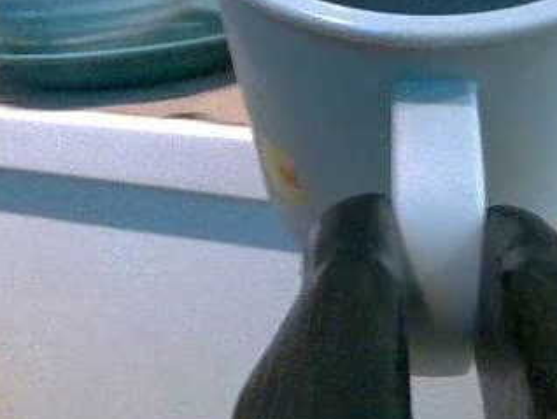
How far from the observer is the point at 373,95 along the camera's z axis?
0.330 ft

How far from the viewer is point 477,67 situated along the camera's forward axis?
9.3 cm

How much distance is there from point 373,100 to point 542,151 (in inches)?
1.27

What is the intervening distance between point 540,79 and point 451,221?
0.091ft

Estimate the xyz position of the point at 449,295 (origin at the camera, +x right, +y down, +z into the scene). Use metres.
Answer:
(0.022, 0.011, 0.088)

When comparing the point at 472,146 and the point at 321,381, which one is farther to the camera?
the point at 472,146

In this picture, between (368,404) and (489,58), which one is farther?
(489,58)

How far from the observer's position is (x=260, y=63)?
112 millimetres

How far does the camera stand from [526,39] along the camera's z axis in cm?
9.0

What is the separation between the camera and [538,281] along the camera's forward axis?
0.231ft

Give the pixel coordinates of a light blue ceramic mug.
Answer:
(433, 0)

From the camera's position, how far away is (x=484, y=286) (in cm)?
8.2

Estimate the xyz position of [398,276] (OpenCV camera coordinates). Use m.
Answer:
(0.013, 0.007, 0.076)

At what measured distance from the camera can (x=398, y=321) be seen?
0.226 feet

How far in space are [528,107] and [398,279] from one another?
42mm

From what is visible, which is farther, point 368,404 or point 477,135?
point 477,135

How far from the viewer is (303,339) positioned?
0.222ft

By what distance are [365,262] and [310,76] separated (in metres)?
0.038
